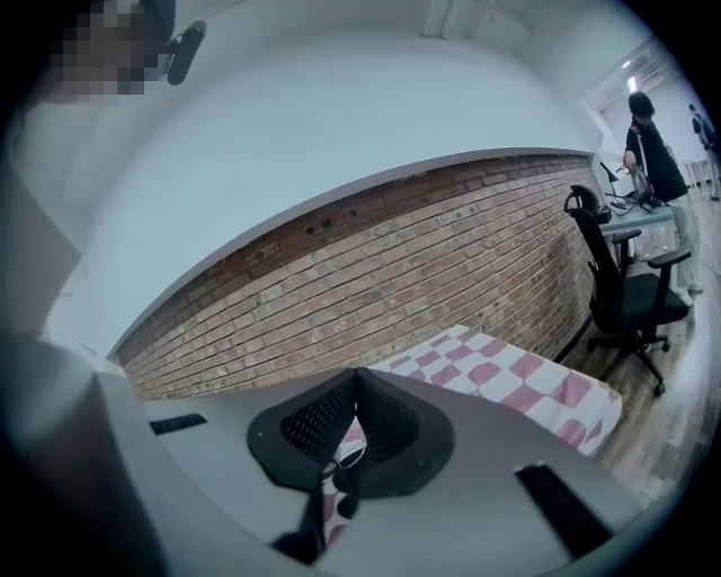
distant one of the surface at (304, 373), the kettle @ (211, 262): kettle not found
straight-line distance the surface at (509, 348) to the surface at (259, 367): 96cm
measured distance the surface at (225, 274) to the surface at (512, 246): 140cm
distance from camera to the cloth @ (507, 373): 31cm
